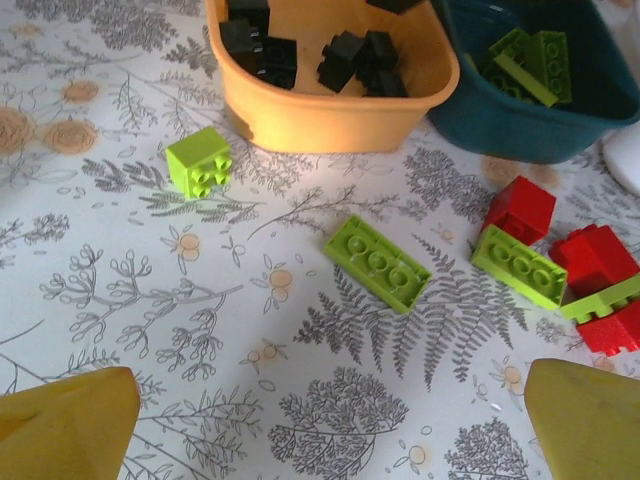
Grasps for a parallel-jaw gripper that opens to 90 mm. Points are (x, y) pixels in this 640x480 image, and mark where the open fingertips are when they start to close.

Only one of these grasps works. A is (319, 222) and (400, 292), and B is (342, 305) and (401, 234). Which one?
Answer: B

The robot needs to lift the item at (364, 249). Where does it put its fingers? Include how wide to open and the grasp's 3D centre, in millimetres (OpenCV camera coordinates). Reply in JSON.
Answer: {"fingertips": [[349, 298], [395, 239]], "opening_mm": 56, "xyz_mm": [32, 17, 248]}

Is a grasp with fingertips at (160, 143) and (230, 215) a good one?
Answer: Yes

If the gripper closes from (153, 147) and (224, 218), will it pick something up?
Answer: Yes

